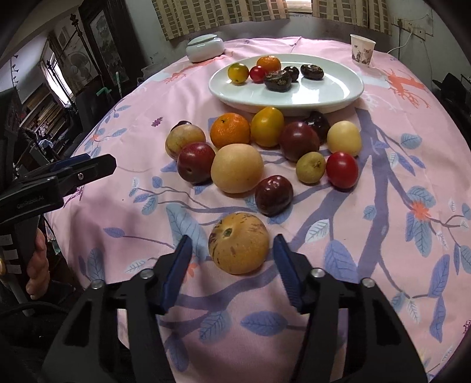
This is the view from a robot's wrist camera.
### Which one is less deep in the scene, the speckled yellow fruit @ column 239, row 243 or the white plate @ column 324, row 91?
speckled yellow fruit

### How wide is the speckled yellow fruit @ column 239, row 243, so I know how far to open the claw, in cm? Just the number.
4.0

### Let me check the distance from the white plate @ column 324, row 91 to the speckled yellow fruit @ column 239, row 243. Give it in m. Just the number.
0.266

